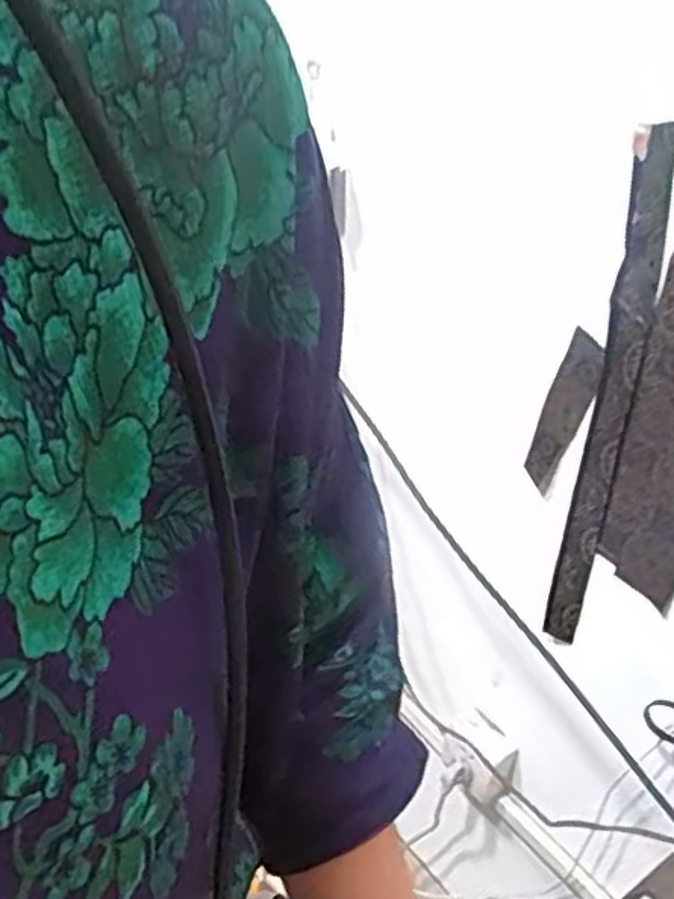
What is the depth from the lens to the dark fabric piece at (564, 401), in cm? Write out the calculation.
Edges: (596, 340), (533, 484)
Actual size across the view ≈ 15.8 cm
Size in pixels = √((596 - 533)² + (484 - 340)²) = 157 px
Focal length ≈ 870 px
Distance from the camera = focal length · actual size / size in pixels = 870 · 15.8 / 157 = 87.6 cm
